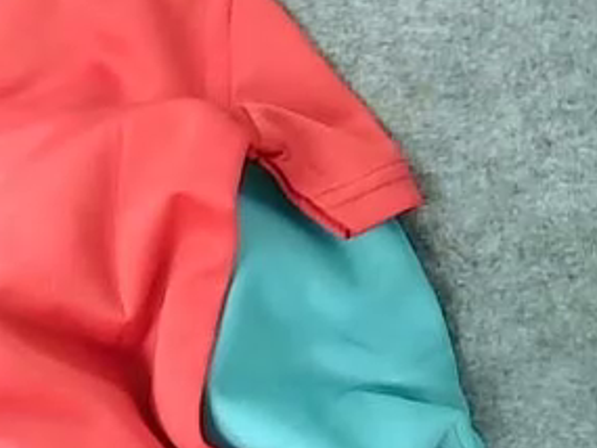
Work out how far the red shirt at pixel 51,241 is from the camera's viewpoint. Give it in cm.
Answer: 25.3 centimetres.
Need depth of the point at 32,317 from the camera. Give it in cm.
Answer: 24.9 centimetres.
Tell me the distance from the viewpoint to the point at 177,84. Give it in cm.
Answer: 35.8 centimetres.
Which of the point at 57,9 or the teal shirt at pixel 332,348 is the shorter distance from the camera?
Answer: The teal shirt at pixel 332,348.
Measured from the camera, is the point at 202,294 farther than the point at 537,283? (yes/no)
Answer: No.
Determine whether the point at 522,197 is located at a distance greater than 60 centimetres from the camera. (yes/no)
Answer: No.
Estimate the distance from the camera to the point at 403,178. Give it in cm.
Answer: 30.6 centimetres.
